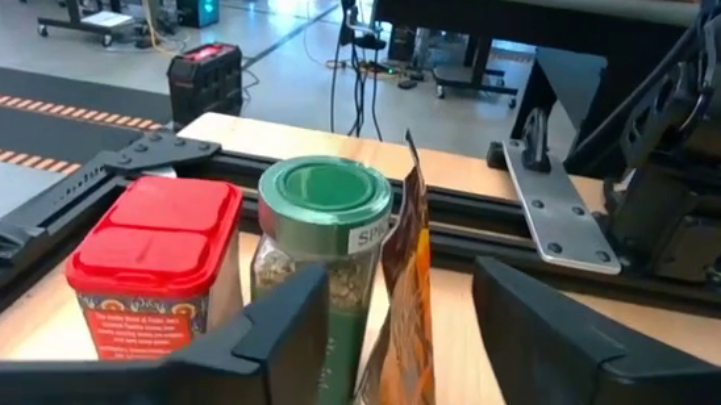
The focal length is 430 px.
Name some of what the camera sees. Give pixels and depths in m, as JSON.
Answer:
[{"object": "standing sachet", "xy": [407, 322], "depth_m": 0.121}]

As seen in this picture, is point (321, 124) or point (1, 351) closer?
point (1, 351)

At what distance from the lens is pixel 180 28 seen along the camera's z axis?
3.826 metres

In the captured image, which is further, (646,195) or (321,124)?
(321,124)

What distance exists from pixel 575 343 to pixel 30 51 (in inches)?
154.17

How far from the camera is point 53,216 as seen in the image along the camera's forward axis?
0.798 ft

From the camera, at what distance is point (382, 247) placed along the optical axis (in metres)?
0.139

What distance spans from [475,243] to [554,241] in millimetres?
51

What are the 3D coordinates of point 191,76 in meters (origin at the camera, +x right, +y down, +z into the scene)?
(-0.782, -0.581, 1.973)

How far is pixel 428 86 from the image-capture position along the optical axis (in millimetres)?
3271

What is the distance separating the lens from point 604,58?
53.0 centimetres

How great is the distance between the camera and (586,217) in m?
0.303

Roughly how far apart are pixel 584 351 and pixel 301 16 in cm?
466.8

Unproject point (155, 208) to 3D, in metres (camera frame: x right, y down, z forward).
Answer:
(-0.077, 0.002, 0.160)

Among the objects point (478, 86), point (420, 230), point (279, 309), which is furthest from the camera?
point (478, 86)

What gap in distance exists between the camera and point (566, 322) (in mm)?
70

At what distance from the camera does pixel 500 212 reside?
1.018ft

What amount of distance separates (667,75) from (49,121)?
2.639 meters
